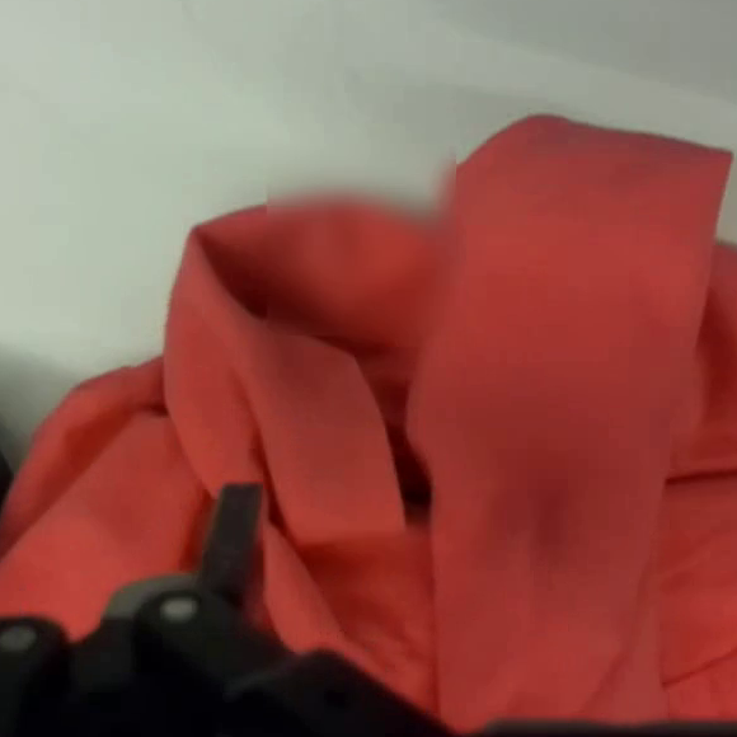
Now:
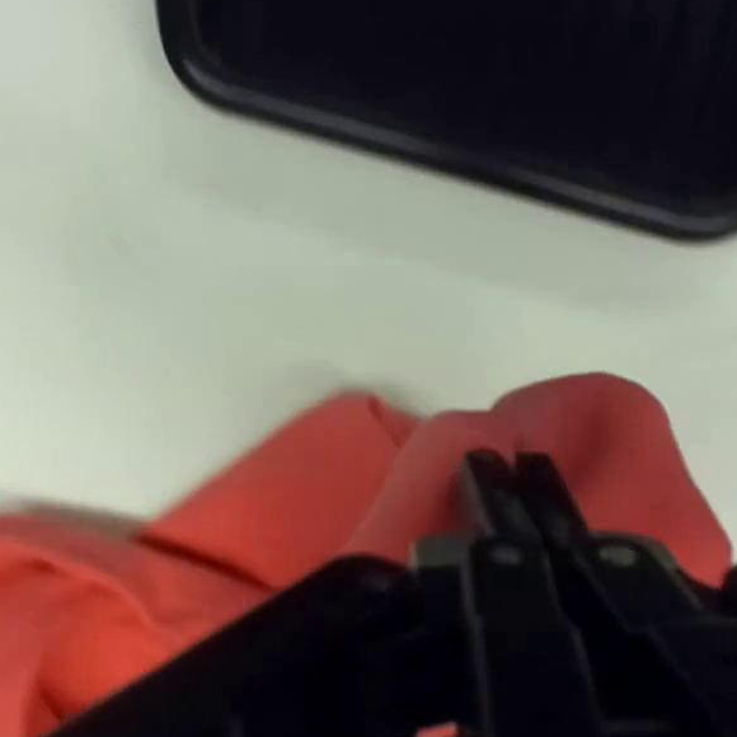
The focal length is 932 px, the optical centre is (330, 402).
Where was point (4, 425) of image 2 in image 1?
hidden
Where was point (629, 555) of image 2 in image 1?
on the gripper
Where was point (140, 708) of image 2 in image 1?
on the gripper
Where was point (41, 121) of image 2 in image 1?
out of view
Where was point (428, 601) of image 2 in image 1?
on the gripper
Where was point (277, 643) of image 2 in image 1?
on the gripper
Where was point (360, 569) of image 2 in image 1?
on the gripper
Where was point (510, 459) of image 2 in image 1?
on the gripper
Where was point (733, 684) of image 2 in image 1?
on the gripper
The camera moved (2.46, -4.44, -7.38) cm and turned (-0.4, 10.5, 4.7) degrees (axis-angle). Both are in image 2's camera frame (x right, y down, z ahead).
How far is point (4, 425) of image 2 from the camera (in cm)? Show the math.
Match in image 1: hidden, so can't triangulate
Depth by eye: about 37.4 cm
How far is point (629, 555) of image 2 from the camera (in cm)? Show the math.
Match in image 1: it moves with the camera, so can't triangulate
Depth by eye: about 12.7 cm
